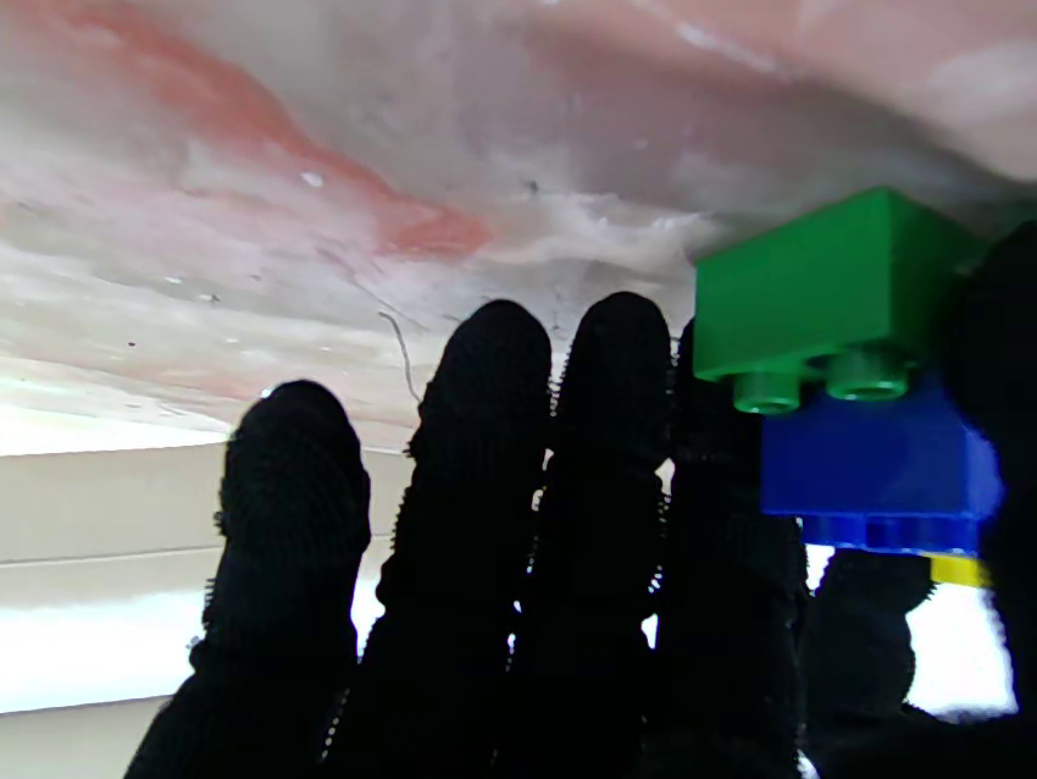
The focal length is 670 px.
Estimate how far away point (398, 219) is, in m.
0.10
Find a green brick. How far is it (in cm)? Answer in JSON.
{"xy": [821, 297], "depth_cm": 8.3}
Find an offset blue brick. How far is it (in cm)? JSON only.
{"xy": [881, 468], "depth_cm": 9.0}
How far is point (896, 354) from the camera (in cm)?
8.1
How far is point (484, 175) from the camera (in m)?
0.09
